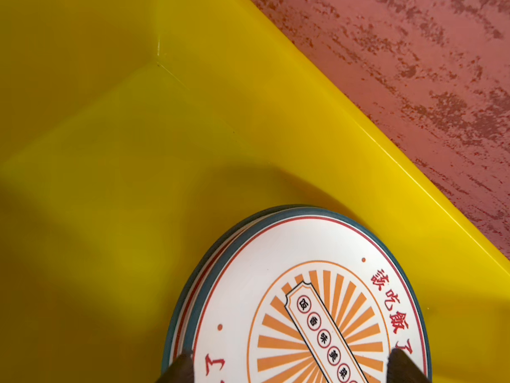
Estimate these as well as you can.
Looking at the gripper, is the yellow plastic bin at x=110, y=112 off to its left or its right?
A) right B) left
B

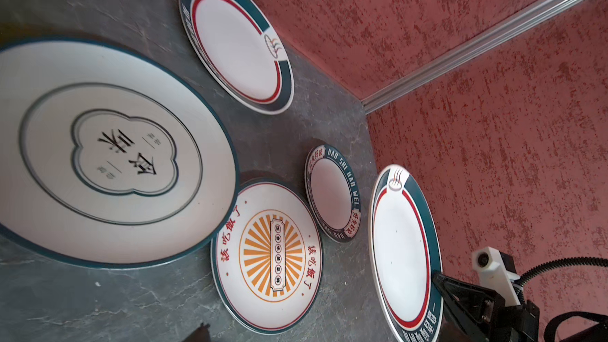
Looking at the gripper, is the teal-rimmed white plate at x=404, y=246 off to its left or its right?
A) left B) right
B

